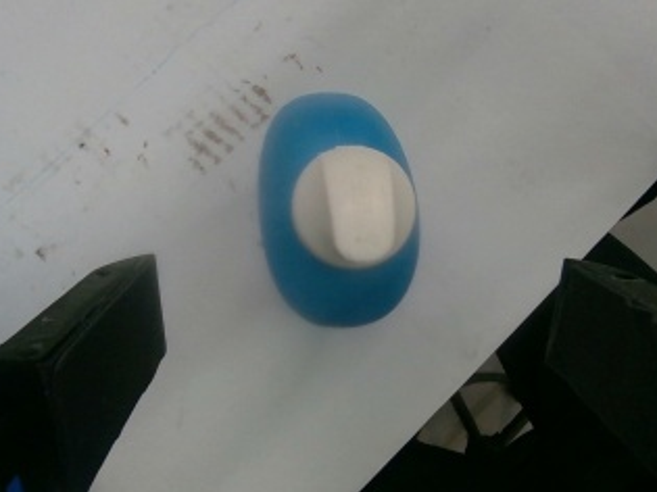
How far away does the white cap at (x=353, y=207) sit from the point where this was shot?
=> Close to 4.3 in.
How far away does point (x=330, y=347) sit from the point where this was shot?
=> Close to 11.9 in.
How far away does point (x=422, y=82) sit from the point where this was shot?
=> Close to 12.7 in.
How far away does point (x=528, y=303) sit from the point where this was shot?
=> Close to 12.6 in.
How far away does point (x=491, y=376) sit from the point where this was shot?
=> Close to 36.7 in.
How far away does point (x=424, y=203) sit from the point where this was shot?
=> Close to 12.4 in.
